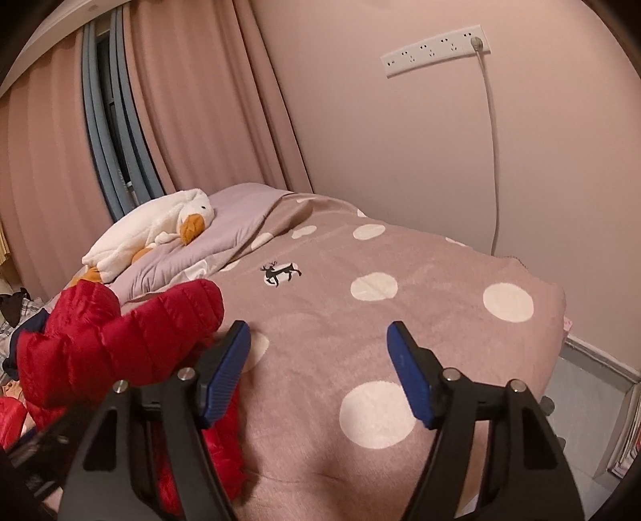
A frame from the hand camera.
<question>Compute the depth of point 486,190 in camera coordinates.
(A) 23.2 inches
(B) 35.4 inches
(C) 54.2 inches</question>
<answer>(A) 23.2 inches</answer>
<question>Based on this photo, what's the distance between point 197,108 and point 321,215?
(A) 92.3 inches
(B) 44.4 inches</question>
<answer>(B) 44.4 inches</answer>
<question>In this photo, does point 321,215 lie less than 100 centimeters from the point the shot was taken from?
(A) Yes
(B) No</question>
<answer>(A) Yes</answer>
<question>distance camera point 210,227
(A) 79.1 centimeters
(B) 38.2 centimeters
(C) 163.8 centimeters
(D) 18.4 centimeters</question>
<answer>(A) 79.1 centimeters</answer>
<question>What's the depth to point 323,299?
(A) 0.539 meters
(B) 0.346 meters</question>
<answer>(B) 0.346 meters</answer>
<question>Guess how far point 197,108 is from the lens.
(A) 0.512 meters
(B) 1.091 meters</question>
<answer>(B) 1.091 meters</answer>
